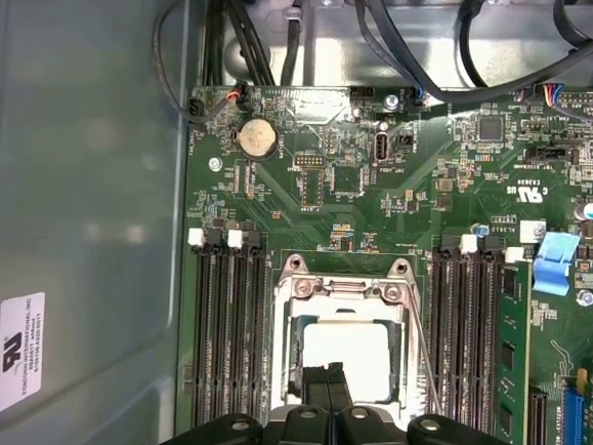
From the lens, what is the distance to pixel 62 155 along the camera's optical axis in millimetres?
129

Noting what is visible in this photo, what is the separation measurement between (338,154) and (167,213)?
9.5 centimetres

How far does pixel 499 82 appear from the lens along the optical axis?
8.76 inches

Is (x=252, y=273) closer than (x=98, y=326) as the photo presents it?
No

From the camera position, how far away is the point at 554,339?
204 mm

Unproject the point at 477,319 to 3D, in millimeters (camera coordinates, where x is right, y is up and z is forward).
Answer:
(92, -49, 204)

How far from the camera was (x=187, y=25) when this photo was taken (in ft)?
0.729

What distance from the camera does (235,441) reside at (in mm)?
98

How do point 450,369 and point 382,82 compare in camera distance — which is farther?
point 382,82

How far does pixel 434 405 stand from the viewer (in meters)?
0.207

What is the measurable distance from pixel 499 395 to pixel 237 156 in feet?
0.596

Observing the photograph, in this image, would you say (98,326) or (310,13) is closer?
(98,326)

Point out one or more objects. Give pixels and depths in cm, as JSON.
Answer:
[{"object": "cpu cover", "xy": [344, 290], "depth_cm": 20.9}, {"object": "green circuit board", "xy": [313, 173], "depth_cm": 21.9}]

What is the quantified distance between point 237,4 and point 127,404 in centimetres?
21.5

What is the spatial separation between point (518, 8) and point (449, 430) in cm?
22.8

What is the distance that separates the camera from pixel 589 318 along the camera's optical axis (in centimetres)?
20.2

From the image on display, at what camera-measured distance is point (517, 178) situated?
208 mm

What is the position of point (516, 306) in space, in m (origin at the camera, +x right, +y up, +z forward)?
(0.101, -0.038, 0.184)
